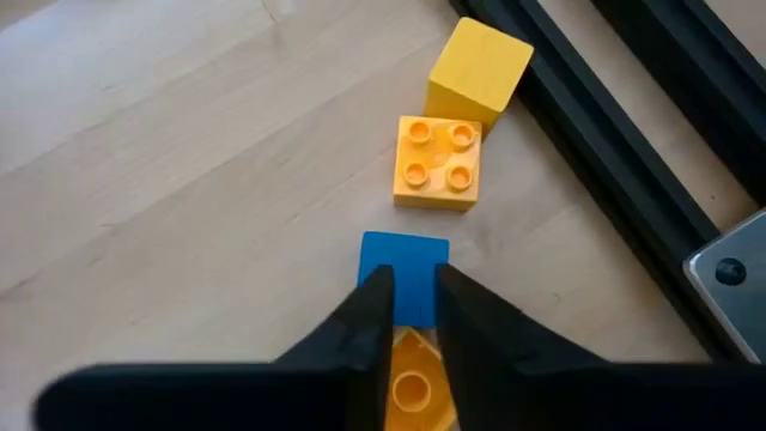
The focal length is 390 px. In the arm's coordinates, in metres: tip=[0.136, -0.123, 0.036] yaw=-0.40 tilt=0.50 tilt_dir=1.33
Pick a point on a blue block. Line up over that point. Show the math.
Blue block: pixel (403, 269)
Going straight down, the gripper lands at: (421, 280)
Gap right in the image ≈ -0.006 m
Gap up in the image ≈ 0.004 m
Image right, in the arm's axes = (cos(yaw), sin(yaw)) = (cos(-0.40), sin(-0.40)) = (0.921, -0.389)
Image up, in the arm's axes = (-sin(yaw), cos(yaw)) = (0.389, 0.921)
Move = gap right × image right + gap up × image up = -0.006 × (0.921, -0.389) + 0.004 × (0.389, 0.921) = (-0.004, 0.006) m
Goal = tip + move = (0.136, -0.123) + (-0.004, 0.006) = (0.132, -0.117) m
Distance to move = √((-0.004)² + 0.006²) = 0.007 m
Lined up already (within 0.02 m)? 0.007 < 0.02, so yes
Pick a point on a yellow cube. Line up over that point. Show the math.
Yellow cube: pixel (479, 70)
Going straight down, the gripper lands at: (421, 280)
Gap right in the image ≈ 0.022 m
Gap up in the image ≈ 0.078 m
Image right, in the arm's axes = (cos(yaw), sin(yaw)) = (cos(-0.40), sin(-0.40)) = (0.921, -0.389)
Image up, in the arm's axes = (-sin(yaw), cos(yaw)) = (0.389, 0.921)
Move = gap right × image right + gap up × image up = 0.022 × (0.921, -0.389) + 0.078 × (0.389, 0.921) = (0.051, 0.063) m
Goal = tip + move = (0.136, -0.123) + (0.051, 0.063) = (0.187, -0.060) m
Distance to move = √(0.051² + 0.063²) = 0.081 m
Lined up already (within 0.02 m)? 0.081 ≥ 0.02, so no
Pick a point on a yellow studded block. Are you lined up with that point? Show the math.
Yellow studded block: pixel (439, 162)
Going straight down, the gripper lands at: (421, 280)
Gap right in the image ≈ 0.007 m
Gap up in the image ≈ 0.044 m
Image right, in the arm's axes = (cos(yaw), sin(yaw)) = (cos(-0.40), sin(-0.40)) = (0.921, -0.389)
Image up, in the arm's axes = (-sin(yaw), cos(yaw)) = (0.389, 0.921)
Move = gap right × image right + gap up × image up = 0.007 × (0.921, -0.389) + 0.044 × (0.389, 0.921) = (0.024, 0.038) m
Goal = tip + move = (0.136, -0.123) + (0.024, 0.038) = (0.160, -0.085) m
Distance to move = √(0.024² + 0.038²) = 0.045 m
Lined up (within 0.02 m)? 0.045 ≥ 0.02, so no
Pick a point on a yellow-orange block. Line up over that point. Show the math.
Yellow-orange block: pixel (409, 374)
Going straight down, the gripper lands at: (421, 280)
Gap right in the image ≈ -0.004 m
Gap up in the image ≈ -0.032 m
Image right, in the arm's axes = (cos(yaw), sin(yaw)) = (cos(-0.40), sin(-0.40)) = (0.921, -0.389)
Image up, in the arm's axes = (-sin(yaw), cos(yaw)) = (0.389, 0.921)
Move = gap right × image right + gap up × image up = -0.004 × (0.921, -0.389) + (-0.032) × (0.389, 0.921) = (-0.016, -0.028) m
Goal = tip + move = (0.136, -0.123) + (-0.016, -0.028) = (0.120, -0.151) m
Distance to move = √((-0.016)² + (-0.028)²) = 0.032 m
Lined up already (within 0.02 m)? 0.032 ≥ 0.02, so no
